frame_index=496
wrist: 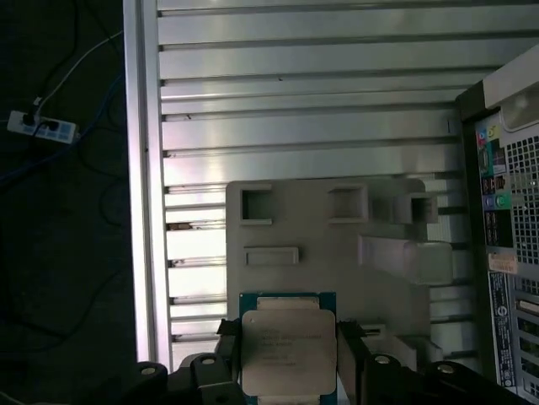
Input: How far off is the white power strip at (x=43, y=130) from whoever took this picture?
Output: 115.6cm, roughly.
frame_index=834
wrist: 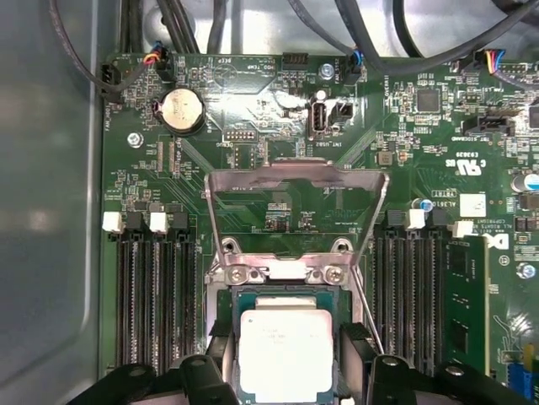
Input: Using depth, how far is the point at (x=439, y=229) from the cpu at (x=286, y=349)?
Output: It's about 9.0cm.
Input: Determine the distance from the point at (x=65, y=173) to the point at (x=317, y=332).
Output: Looks like 12.8cm.
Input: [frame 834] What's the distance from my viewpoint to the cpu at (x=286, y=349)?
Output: 14.6cm or so.
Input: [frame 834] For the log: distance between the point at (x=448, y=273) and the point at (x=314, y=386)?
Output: Roughly 8.2cm.
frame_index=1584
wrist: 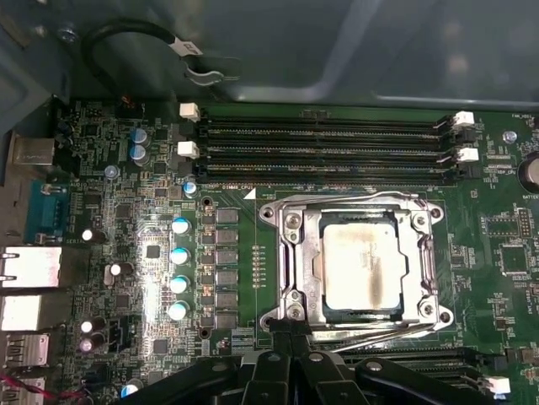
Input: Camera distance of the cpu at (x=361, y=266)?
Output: Looks like 17.2cm.
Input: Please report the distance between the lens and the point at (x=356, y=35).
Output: Somewhere near 14.0cm.
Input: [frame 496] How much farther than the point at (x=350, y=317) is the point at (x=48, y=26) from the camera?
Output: Around 85.2cm, I think.
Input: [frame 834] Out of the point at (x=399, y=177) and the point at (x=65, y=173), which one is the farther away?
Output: The point at (x=399, y=177).
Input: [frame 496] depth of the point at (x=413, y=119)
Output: Somewhere near 37.2cm.
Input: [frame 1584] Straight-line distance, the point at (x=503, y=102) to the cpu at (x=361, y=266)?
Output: Roughly 13.2cm.
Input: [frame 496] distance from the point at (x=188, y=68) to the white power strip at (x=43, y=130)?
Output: About 106.3cm, straight-line.
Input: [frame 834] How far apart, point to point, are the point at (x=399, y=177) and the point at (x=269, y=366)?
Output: It's about 11.0cm.
